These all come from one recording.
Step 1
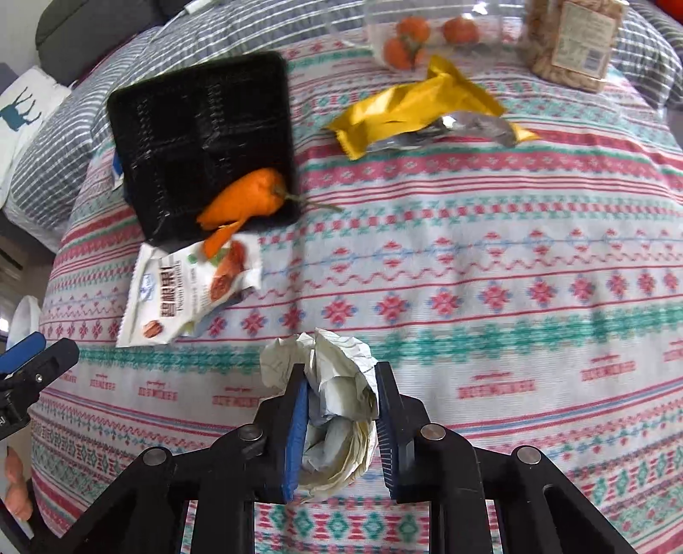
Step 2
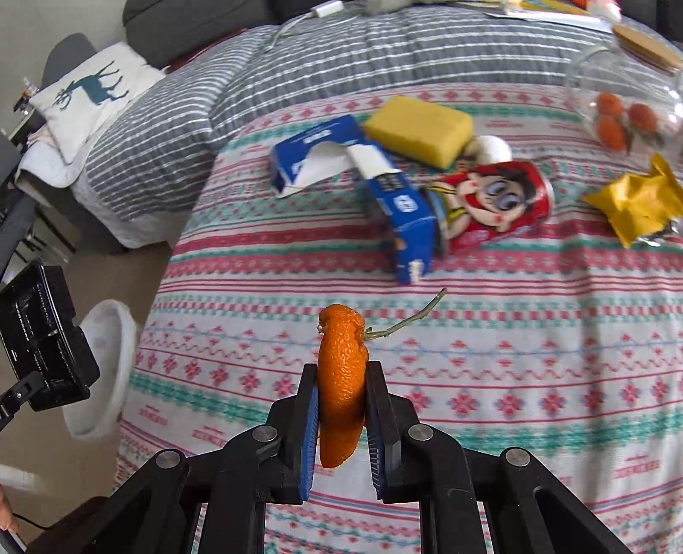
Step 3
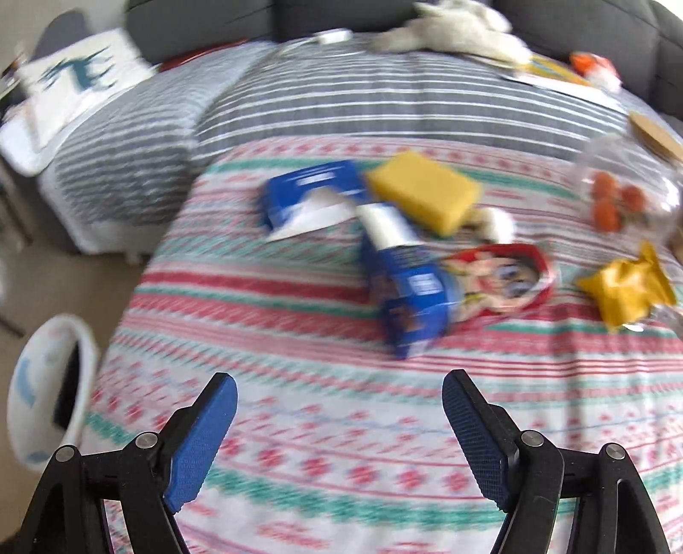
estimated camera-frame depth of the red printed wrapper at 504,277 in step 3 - 17 centimetres
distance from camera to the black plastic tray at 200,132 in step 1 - 16 centimetres
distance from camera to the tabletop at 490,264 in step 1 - 15 centimetres
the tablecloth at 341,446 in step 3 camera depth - 16 centimetres
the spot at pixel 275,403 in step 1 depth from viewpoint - 9 centimetres
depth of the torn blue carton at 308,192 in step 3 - 27 centimetres
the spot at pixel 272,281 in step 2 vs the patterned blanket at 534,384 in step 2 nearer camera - The patterned blanket at 534,384 in step 2
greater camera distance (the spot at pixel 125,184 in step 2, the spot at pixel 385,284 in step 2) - The spot at pixel 125,184 in step 2
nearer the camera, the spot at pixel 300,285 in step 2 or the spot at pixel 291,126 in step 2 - The spot at pixel 300,285 in step 2
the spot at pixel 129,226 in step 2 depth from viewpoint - 66 centimetres
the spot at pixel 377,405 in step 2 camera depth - 8 centimetres
